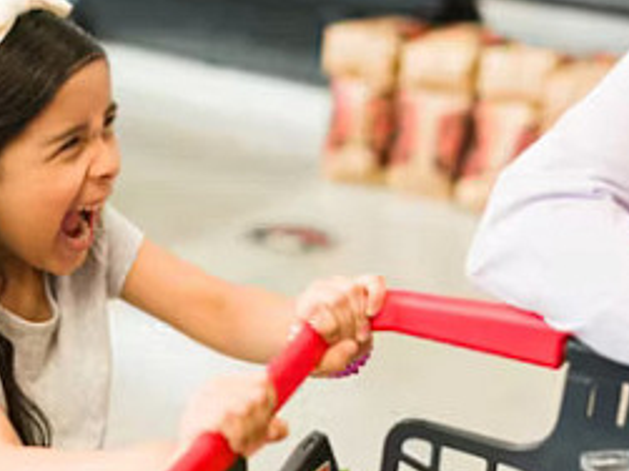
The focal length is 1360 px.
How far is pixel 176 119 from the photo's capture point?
5445 millimetres

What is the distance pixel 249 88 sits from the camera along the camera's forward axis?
557cm

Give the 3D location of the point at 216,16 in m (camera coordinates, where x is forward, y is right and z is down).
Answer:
(5.63, -0.40, -0.90)

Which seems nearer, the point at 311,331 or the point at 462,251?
the point at 311,331

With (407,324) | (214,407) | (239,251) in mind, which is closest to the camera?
(214,407)

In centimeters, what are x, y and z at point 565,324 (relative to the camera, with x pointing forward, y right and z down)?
(104, 18, 7)

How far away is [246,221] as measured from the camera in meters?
4.40

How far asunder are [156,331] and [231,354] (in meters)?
2.03

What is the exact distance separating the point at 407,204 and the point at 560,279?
3.63 m

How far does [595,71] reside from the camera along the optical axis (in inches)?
175

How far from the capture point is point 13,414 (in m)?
1.29

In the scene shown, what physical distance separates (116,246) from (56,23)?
0.89ft

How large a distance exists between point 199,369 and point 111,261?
1893 mm

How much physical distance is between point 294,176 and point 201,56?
3.63 ft

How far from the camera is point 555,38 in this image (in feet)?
15.1

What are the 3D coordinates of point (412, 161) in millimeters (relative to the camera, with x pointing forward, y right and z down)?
(4696, 326, -249)

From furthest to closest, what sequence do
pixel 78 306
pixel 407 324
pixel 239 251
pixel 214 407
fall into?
pixel 239 251 → pixel 78 306 → pixel 407 324 → pixel 214 407

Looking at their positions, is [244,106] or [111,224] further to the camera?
[244,106]

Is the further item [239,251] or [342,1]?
[342,1]

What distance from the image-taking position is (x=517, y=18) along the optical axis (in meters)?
4.62

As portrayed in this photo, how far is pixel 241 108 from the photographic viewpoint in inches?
220

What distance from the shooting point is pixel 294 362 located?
40.8 inches

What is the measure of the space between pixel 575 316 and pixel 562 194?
94 mm
